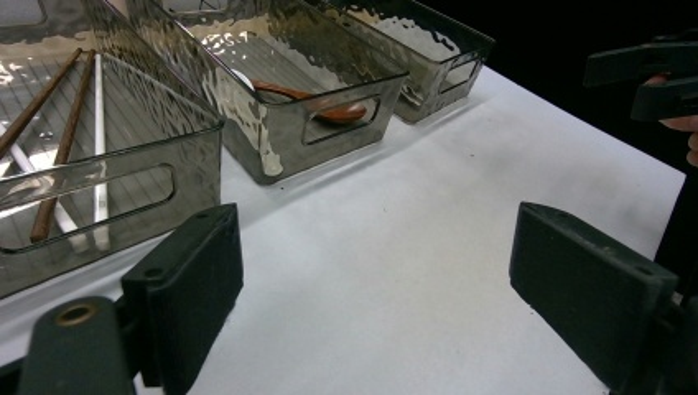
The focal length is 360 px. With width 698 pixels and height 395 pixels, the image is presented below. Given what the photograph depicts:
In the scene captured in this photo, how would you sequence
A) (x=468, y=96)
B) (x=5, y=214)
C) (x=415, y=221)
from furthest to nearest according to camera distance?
(x=468, y=96)
(x=415, y=221)
(x=5, y=214)

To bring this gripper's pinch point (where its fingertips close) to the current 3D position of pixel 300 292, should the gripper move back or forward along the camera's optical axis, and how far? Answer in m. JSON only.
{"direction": "forward", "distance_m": 0.119}

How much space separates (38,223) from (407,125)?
332mm

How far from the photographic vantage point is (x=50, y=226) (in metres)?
0.21

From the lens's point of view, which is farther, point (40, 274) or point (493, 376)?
point (493, 376)

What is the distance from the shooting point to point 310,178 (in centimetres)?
30.9

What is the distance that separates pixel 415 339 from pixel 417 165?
0.18 meters

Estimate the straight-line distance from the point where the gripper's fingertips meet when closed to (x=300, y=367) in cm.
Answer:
12.8

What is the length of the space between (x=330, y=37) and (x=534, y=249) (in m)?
0.35

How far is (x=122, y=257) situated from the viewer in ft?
0.72

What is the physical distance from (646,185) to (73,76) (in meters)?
0.64

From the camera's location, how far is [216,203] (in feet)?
0.83

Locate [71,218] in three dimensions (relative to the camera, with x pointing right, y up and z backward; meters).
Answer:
(-0.177, -0.013, -0.226)

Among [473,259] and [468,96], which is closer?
[473,259]

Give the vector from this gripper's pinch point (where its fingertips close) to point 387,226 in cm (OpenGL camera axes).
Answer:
(2.2, -1.6, -17.8)

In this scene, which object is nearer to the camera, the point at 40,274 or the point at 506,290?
the point at 40,274

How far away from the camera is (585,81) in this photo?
300 millimetres

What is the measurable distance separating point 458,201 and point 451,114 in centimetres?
16.1

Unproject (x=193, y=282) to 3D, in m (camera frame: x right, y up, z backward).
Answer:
(-0.031, -0.017, -0.070)

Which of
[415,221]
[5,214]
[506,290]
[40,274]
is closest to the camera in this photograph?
[40,274]

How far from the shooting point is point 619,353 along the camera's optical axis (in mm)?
66

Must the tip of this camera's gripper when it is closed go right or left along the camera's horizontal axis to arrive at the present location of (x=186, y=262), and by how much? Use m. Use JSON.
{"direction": "left", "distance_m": 0.041}

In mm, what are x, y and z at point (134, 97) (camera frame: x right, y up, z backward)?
(-196, 92, -324)

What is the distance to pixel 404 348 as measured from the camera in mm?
222

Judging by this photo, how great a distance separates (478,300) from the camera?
0.26m

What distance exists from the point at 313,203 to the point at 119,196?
0.454 ft

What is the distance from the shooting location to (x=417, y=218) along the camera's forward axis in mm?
306
